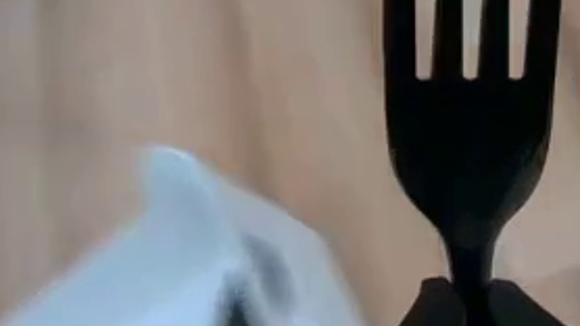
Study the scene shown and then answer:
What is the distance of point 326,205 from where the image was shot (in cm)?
29.6

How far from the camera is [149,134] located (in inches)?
14.49

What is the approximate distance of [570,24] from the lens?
0.25 meters

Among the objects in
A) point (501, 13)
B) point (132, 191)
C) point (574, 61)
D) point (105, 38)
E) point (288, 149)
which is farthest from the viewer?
point (105, 38)

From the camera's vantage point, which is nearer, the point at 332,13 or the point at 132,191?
the point at 332,13

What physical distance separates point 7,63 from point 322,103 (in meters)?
0.23

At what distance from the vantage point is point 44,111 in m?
0.42

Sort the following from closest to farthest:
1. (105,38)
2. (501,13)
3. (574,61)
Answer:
(501,13) < (574,61) < (105,38)

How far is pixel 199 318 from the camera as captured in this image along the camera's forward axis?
1.043 ft

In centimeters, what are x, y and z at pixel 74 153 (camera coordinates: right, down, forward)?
(-11.4, -0.4, 39.6)

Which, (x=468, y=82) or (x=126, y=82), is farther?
(x=126, y=82)

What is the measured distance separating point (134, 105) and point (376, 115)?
5.76 inches

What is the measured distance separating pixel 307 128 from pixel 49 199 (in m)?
0.17

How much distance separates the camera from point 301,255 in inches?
11.62

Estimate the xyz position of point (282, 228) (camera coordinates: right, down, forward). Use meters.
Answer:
(-0.002, 0.029, 0.304)

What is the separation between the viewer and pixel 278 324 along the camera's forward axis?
0.29 metres

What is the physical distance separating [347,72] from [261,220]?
0.08 m

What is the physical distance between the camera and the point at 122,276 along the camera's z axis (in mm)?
325

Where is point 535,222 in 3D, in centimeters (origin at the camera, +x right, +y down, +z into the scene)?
(9.2, 2.2, 24.1)

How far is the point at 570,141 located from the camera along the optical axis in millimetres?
241

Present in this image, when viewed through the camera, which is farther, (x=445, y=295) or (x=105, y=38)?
(x=105, y=38)

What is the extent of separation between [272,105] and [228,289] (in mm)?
87
